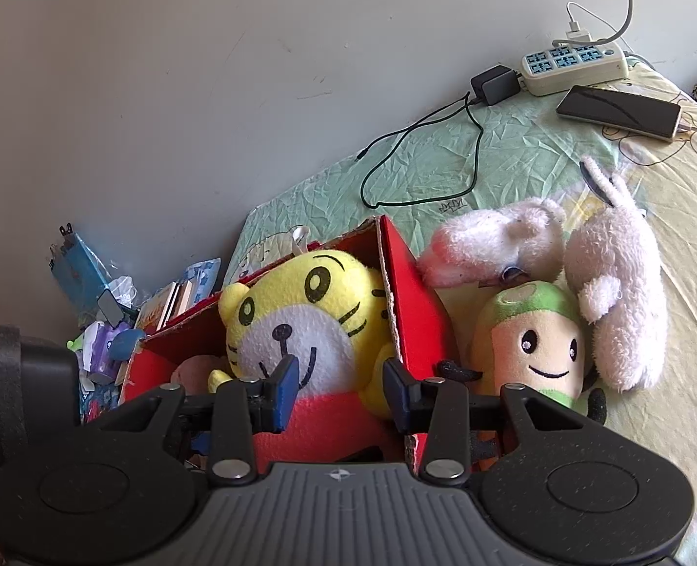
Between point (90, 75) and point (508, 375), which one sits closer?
point (508, 375)

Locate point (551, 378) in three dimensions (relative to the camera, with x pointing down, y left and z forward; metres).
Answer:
(0.055, -0.116, 0.179)

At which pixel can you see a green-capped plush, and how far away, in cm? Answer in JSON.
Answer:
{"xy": [530, 343], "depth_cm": 18.9}

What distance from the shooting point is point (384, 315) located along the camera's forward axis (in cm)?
20.0

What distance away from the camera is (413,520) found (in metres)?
0.045

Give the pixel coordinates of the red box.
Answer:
[418,290]

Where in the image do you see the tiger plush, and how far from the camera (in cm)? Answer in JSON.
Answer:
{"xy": [301, 319], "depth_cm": 20.4}

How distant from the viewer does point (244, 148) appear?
622mm

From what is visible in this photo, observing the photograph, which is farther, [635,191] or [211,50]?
[211,50]

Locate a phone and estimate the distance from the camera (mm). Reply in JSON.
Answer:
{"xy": [618, 112], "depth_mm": 310}

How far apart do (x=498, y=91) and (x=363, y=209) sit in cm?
28.1

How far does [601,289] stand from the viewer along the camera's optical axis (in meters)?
0.177

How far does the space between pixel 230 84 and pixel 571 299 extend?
0.585 metres

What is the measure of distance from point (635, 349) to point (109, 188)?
0.908 meters

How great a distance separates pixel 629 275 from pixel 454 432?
188mm

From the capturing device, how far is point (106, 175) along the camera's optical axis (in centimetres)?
64.6

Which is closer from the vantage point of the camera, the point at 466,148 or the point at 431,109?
the point at 466,148

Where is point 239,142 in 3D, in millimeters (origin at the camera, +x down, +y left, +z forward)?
(-258, 200, 610)

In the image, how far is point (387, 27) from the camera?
45.6 cm

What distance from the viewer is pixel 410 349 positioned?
0.567 feet

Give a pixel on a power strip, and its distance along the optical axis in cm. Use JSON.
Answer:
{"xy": [574, 66], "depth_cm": 36.5}

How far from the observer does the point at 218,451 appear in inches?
2.40
